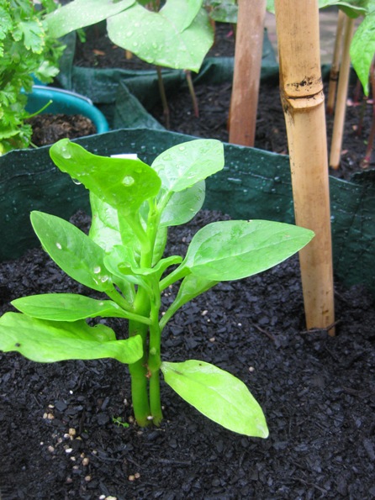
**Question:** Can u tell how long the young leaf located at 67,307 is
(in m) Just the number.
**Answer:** 0.081

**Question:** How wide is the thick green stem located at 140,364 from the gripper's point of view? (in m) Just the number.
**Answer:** 0.011

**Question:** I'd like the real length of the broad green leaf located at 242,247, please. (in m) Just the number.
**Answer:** 0.083

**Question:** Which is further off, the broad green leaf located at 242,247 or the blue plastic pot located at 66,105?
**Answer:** blue plastic pot

